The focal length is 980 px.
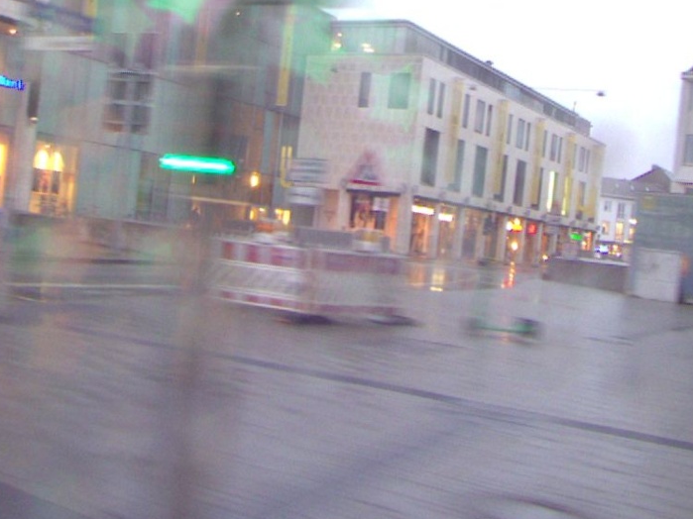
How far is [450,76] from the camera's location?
74.2 metres

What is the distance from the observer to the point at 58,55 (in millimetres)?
11077

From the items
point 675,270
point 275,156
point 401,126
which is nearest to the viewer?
point 275,156

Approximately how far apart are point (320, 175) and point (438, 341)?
425cm

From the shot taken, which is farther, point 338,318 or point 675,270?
point 675,270

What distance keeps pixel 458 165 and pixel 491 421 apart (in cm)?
7105

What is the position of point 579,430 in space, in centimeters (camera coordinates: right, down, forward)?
(188, 133, 804)

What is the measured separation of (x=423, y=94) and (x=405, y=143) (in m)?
3.59

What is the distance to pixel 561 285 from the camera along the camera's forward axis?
44.4 metres

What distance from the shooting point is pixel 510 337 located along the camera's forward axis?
49.8ft

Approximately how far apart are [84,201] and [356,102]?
2441cm

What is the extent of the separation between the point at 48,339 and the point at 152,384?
2.44m

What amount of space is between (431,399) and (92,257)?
49.0 feet

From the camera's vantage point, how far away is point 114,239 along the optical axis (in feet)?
86.0

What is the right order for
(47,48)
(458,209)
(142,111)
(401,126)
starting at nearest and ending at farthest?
(47,48)
(142,111)
(401,126)
(458,209)

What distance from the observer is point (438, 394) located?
29.0ft

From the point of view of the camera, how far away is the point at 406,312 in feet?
52.1

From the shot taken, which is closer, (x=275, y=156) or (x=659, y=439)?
(x=659, y=439)

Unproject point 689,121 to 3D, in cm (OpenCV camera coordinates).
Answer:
(2125, -831, 6141)

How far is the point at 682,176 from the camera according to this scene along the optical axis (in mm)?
61372

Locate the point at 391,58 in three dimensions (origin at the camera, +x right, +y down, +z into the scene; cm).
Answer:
(318, -1406, 7104)

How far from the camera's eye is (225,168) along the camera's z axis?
1649 cm

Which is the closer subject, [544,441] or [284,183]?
[544,441]
